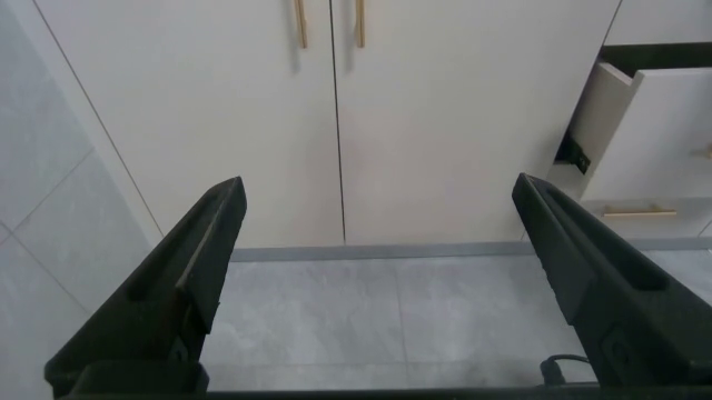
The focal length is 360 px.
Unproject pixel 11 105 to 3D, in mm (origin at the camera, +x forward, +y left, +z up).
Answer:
(487, 472, 139)

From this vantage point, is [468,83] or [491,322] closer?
[468,83]

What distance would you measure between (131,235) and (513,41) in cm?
79.5

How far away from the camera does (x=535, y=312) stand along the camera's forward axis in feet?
2.760

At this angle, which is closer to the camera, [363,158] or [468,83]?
[468,83]

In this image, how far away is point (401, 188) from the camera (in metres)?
0.738

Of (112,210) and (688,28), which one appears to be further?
(112,210)

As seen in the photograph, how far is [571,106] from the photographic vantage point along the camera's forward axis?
623 mm

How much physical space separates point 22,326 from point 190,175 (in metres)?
0.334

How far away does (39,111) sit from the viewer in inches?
20.76

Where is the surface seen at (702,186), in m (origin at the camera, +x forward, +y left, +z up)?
(0.629, -0.612, 0.035)

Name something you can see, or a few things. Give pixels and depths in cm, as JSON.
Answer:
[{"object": "cabinet doors", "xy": [329, 113], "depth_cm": 61.9}]

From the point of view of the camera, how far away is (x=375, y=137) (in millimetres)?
654

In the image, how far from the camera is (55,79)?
553 mm

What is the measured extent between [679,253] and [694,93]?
647mm

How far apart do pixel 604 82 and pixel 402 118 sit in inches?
12.88

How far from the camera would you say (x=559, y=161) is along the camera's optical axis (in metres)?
0.701

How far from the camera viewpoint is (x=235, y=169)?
2.253ft
